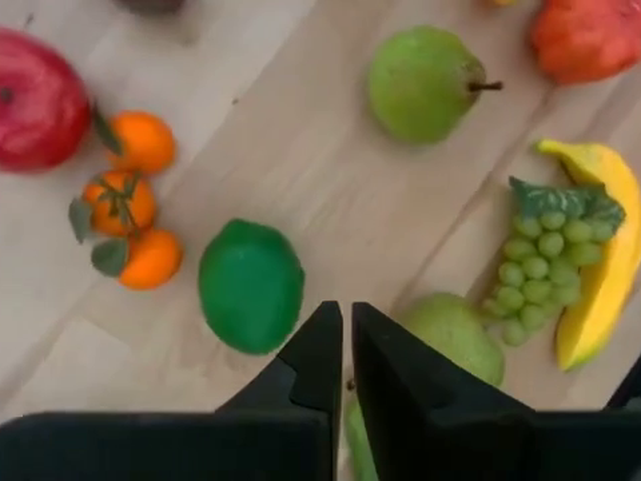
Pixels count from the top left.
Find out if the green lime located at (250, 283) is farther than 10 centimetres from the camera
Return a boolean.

True

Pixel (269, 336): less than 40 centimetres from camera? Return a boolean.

True

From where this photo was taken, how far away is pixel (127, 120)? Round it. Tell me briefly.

Its depth is about 25 centimetres.

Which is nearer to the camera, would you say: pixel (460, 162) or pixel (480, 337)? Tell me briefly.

Pixel (480, 337) is closest.

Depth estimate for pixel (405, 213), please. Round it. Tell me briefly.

It's roughly 34 centimetres from the lens.

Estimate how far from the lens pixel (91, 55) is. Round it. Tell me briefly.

About 28 centimetres.

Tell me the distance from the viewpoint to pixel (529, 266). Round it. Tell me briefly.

Somewhere near 32 centimetres.

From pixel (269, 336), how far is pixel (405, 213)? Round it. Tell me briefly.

About 15 centimetres apart.

